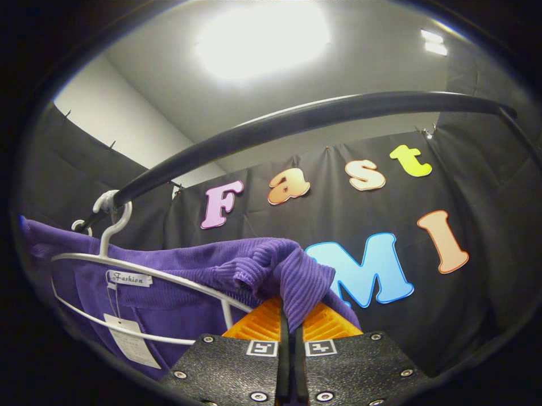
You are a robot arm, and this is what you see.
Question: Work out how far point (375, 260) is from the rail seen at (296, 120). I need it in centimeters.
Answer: 58.8

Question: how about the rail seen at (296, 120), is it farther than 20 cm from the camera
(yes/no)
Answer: No.

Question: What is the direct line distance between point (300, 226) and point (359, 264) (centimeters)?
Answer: 30.6

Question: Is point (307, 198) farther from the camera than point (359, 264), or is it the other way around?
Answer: point (307, 198)

